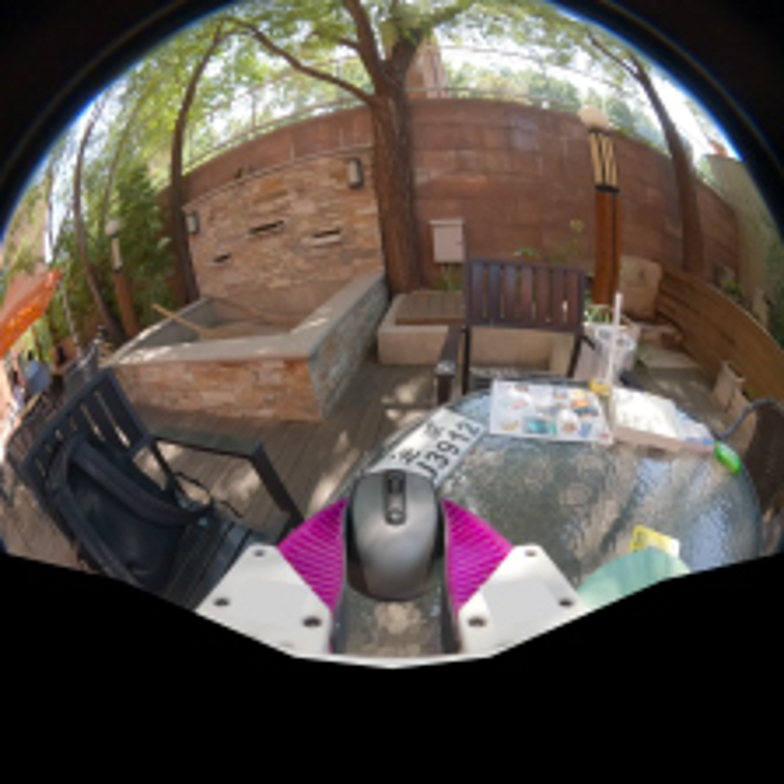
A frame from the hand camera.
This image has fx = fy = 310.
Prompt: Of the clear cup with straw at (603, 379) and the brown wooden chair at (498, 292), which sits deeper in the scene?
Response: The brown wooden chair

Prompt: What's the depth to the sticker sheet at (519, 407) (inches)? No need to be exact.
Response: 19 inches

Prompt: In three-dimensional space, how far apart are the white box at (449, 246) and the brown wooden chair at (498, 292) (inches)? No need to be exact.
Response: 82 inches

